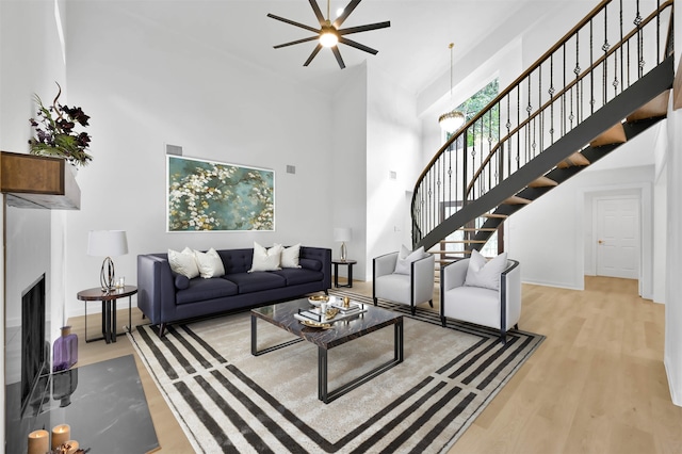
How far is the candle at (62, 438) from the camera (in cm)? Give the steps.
Endpoints: (59, 424), (59, 448)
True size ~ 11.0 cm
Size in pixels = 448 - 424 = 24 px
Focal length ~ 310 px
Depth = focal length * true size / size in pixels = 310 * 11.0 / 24 = 142.1 cm
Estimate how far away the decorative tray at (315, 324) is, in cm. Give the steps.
Endpoints: (299, 322), (331, 327)
True size ~ 24.9 cm
Size in pixels = sqrt((331 - 299)**2 + (327 - 322)**2) = 32 px
Depth = focal length * true size / size in pixels = 310 * 24.9 / 32 = 241.2 cm
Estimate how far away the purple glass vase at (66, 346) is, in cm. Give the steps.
Endpoints: (64, 326), (64, 370)
True size ~ 35.7 cm
Size in pixels = 370 - 326 = 44 px
Depth = focal length * true size / size in pixels = 310 * 35.7 / 44 = 251.5 cm
